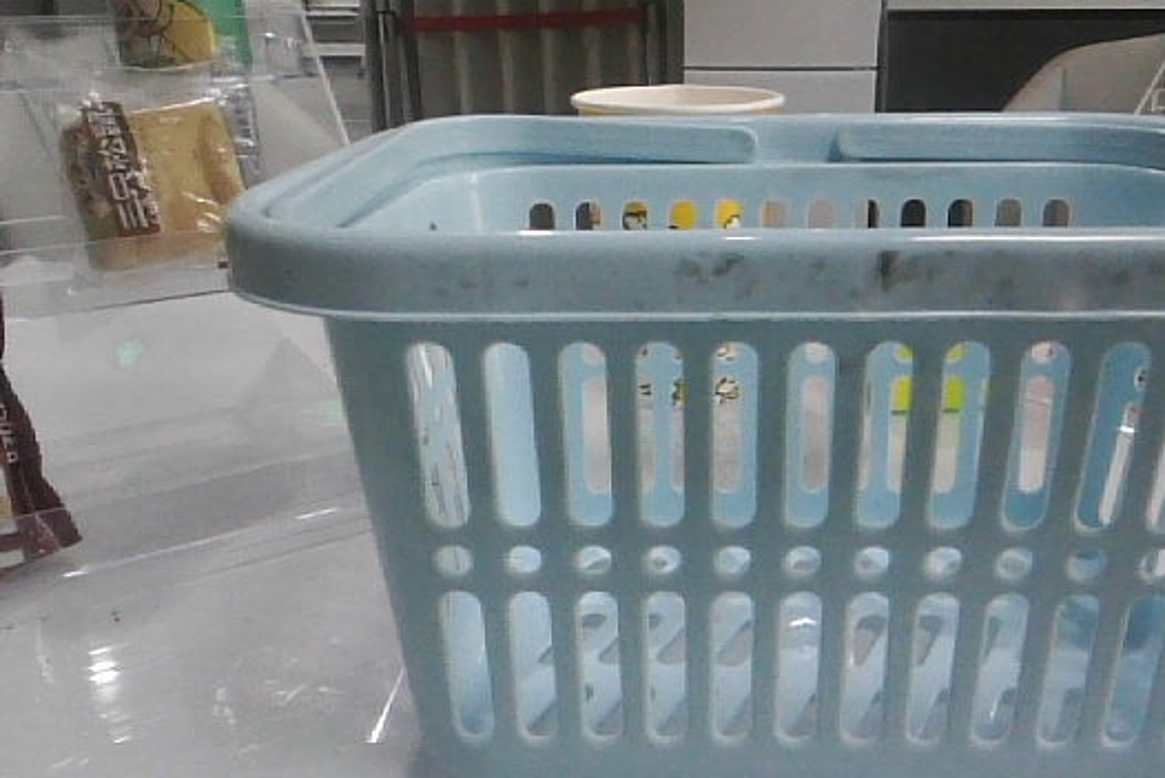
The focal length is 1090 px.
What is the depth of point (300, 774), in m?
0.356
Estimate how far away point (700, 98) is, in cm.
67.5
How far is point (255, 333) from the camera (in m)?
0.797
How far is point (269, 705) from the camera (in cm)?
38.9
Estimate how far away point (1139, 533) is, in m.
0.291
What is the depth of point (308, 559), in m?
0.485
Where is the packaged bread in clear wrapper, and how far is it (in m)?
(153, 187), 0.535 m
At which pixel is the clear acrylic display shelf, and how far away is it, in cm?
(153, 404), 66.8 cm
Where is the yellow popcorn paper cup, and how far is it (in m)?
(674, 100), 0.680 m
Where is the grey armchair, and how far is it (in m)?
(1117, 72), 1.636 m
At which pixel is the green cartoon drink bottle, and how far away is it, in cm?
(182, 9), 56.2 cm
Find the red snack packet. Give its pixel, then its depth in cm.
(34, 517), 46.5 cm
